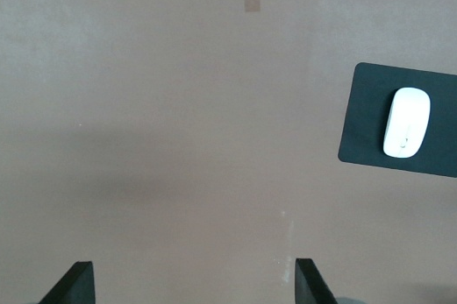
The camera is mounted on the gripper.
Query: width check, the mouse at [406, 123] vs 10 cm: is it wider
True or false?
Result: false
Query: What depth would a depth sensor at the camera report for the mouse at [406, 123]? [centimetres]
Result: 52.2
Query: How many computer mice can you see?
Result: Just one
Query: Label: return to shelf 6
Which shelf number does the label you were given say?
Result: Shelf 6
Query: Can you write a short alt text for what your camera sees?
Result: A white computer mouse rests on a dark mouse pad on a plain, light-coloured surface.
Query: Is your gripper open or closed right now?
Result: My gripper is open, with its two fingers well apart.
